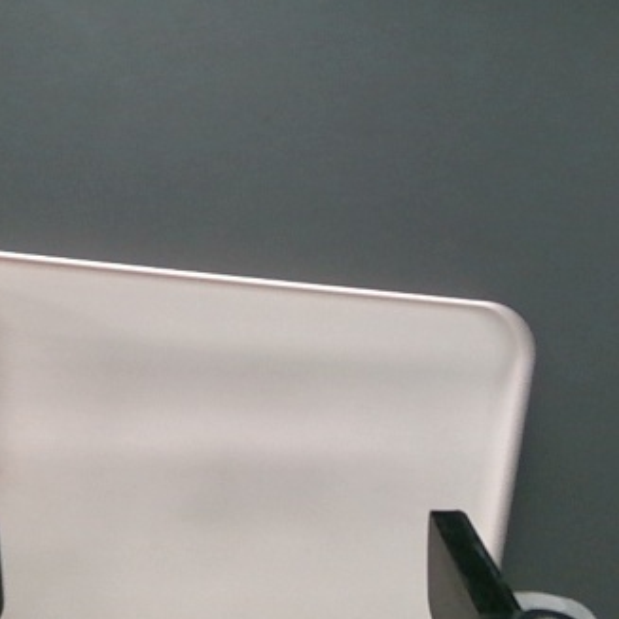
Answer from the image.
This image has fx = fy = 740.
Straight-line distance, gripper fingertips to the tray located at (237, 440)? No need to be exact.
The fingertips are 10 in from the tray located at (237, 440).
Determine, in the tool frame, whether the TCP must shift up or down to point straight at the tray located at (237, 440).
In the tool frame, the vertical direction toward the tray located at (237, 440) is down.
